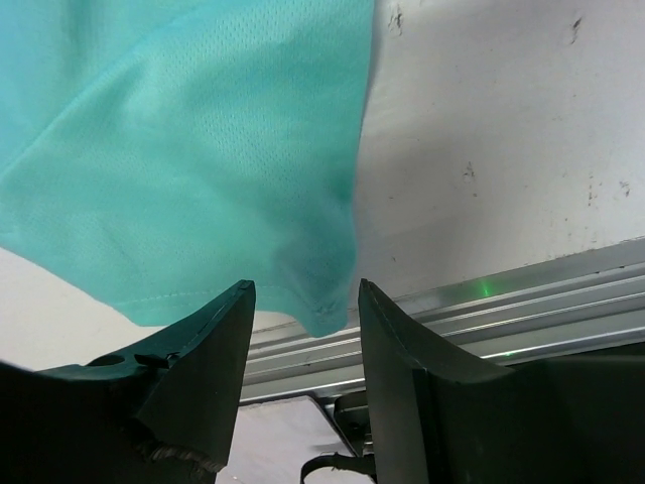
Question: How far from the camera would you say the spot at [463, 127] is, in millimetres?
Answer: 132 millimetres

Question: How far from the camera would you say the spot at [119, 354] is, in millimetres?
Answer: 81 millimetres

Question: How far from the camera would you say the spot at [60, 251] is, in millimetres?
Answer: 174 millimetres

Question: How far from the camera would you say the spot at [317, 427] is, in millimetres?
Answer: 238 millimetres

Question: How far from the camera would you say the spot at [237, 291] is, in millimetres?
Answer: 130 millimetres

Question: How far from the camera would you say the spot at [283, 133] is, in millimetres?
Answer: 137 millimetres

